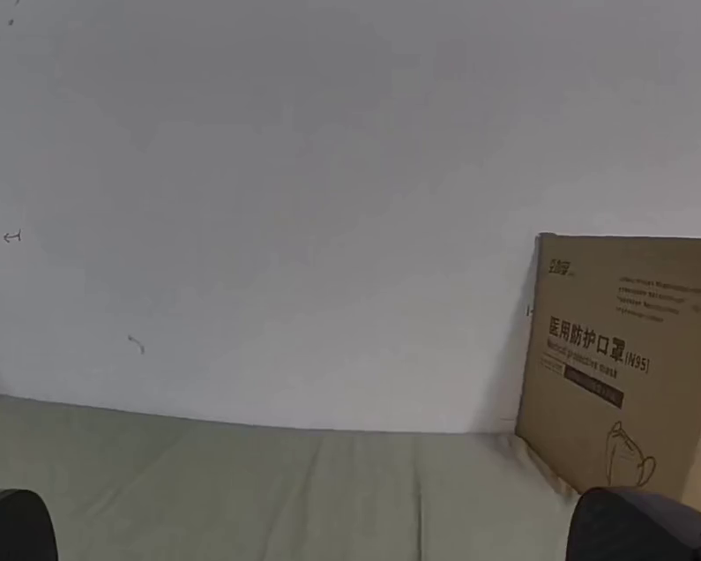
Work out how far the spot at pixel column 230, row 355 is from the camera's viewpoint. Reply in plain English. Depth: 108.3 cm.
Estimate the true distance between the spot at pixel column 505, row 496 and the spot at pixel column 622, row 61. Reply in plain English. About 110.5 cm.
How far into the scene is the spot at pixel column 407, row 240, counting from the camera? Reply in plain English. 111.2 cm.
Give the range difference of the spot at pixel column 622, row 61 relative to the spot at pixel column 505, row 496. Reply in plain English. 30.2 cm more distance.
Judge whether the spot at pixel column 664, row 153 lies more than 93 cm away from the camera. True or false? True.
